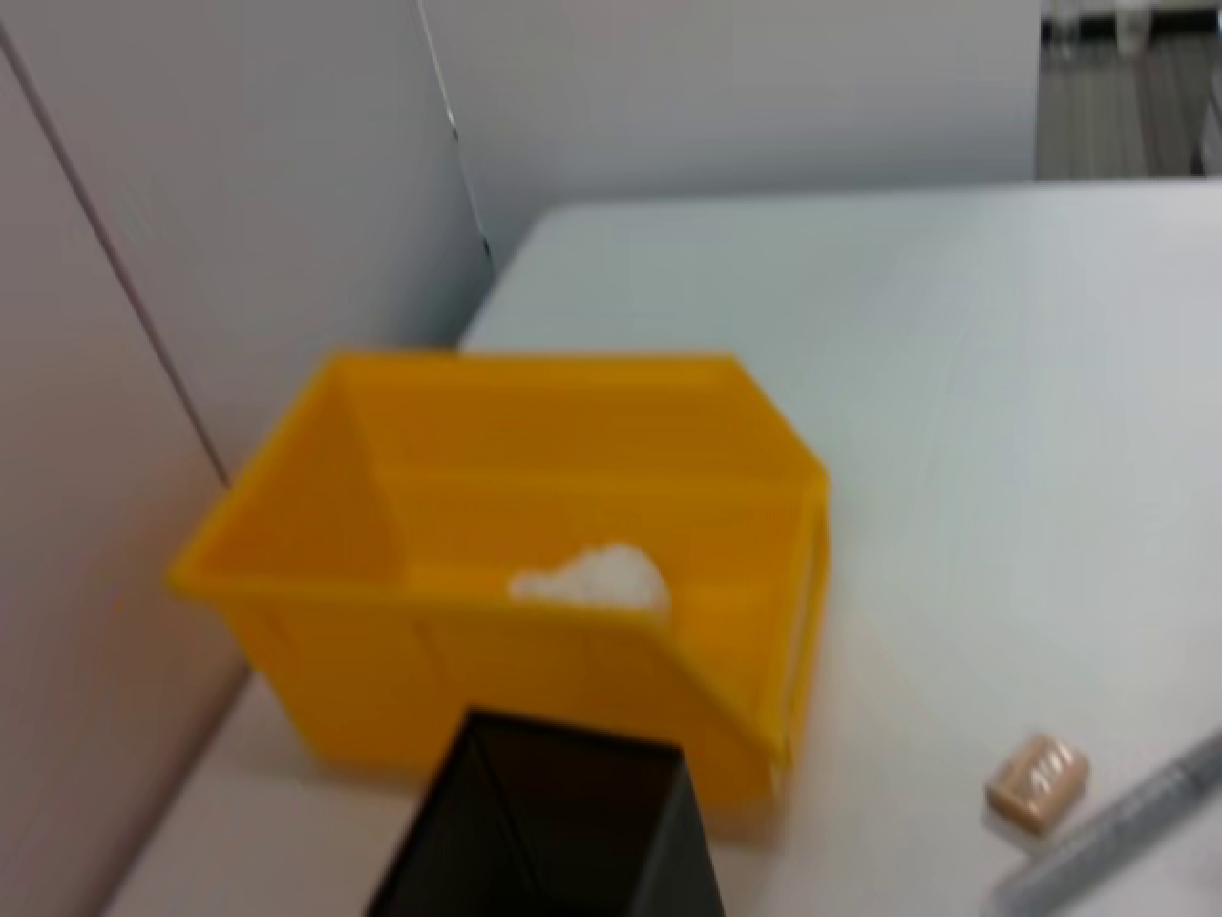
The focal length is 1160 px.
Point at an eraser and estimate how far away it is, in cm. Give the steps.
Location: (1035, 780)
Edge pixels: (1007, 822), (1068, 746)
Apparent size = √((1068 − 1007)² + (822 − 746)²) = 97 px
Real size ≈ 3.5 cm
Distance from the camera = focal length × real size / apparent size = 1160 × 3.5 / 97 = 41.9 cm
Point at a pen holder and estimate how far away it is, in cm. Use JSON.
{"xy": [556, 824], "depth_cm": 37.4}
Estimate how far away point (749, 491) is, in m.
0.476
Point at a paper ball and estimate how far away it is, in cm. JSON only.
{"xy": [592, 574], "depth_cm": 47.9}
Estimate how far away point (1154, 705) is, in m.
0.437
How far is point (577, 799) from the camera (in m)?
0.361
